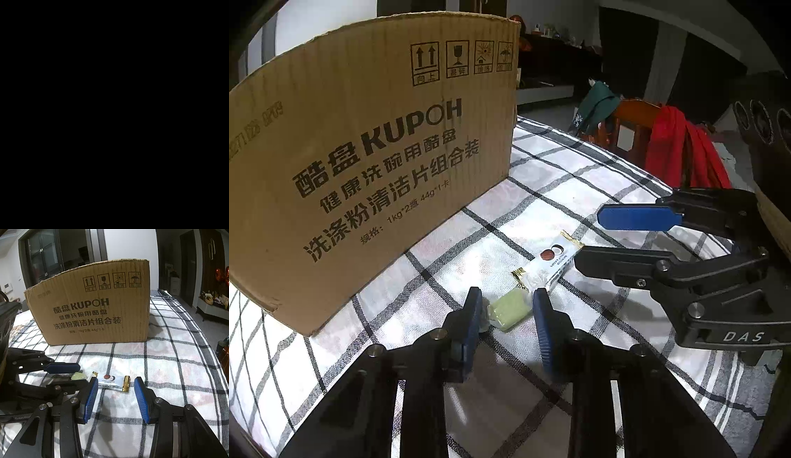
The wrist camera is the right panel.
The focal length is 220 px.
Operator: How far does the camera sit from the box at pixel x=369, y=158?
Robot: ~0.086 m
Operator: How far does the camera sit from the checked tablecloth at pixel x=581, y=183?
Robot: ~0.214 m
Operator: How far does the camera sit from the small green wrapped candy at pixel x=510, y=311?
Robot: ~0.116 m
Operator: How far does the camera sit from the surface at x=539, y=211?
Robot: ~0.184 m
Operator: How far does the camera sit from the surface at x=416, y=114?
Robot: ~0.093 m
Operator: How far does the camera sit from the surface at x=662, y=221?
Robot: ~0.115 m
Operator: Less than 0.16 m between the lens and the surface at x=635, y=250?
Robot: Yes
